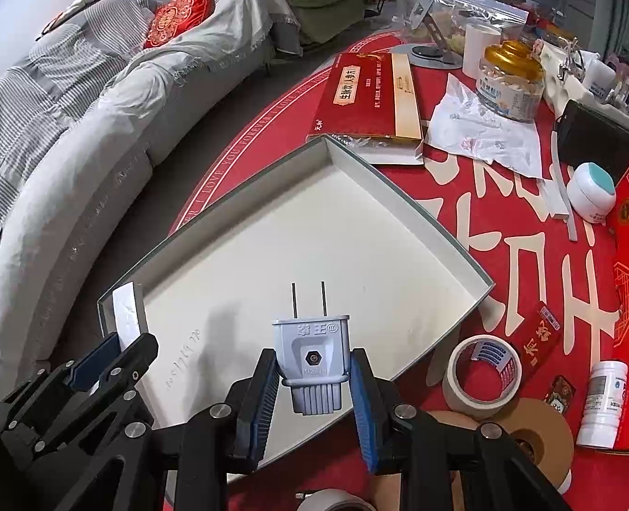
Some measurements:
ok so the point at [255, 489] and the point at [151, 271], which one is further away from the camera in this shot
A) the point at [255, 489]
B) the point at [151, 271]
B
Tell me if the point at [366, 67] is beyond 55 centimeters from the camera.
A) No
B) Yes
A
Can you estimate how far the point at [425, 322] is from the point at [255, 489]?
A) 6.4 centimeters
B) 3.8 centimeters
C) 18.5 centimeters
D) 10.9 centimeters
C
From the viewpoint of this shot, is the point at [425, 322] under 40 centimeters away?
A) No
B) Yes
B
Is the point at [309, 153] in front of the point at [409, 71], as seen from the camera?
A) Yes
B) No
A
